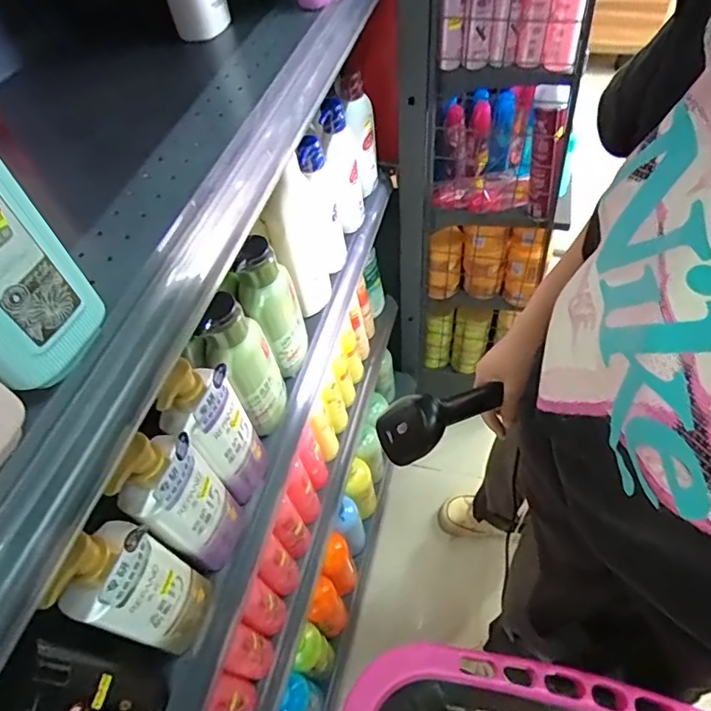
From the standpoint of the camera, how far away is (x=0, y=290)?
9.75 inches

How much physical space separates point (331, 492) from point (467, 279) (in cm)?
56.4

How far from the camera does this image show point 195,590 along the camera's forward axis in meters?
0.501

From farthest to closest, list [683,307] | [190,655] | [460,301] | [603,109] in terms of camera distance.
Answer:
[460,301] > [190,655] > [603,109] > [683,307]

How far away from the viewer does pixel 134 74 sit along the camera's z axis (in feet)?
2.098

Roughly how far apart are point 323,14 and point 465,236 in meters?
0.565

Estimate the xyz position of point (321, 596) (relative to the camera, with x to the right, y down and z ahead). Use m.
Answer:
(-0.064, 0.450, 0.962)

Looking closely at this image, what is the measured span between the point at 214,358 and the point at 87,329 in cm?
22.5

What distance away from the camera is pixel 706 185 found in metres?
0.231

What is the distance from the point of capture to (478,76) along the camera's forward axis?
2.898 ft

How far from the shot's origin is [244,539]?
0.597 metres

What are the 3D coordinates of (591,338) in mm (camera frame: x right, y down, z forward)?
(148, -11, 322)

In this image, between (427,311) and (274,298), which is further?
(427,311)

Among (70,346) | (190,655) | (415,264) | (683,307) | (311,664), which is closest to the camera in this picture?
(683,307)

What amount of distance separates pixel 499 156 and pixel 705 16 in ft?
2.721

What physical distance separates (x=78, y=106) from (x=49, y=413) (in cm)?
55.2

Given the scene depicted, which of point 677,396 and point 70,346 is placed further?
point 70,346

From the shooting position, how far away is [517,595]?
2.440 ft

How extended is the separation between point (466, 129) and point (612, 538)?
82.5cm

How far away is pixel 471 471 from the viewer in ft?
4.340

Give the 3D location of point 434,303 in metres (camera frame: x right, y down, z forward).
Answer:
(0.190, -0.124, 1.239)

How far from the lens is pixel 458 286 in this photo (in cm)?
119.9

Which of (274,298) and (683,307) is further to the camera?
(274,298)
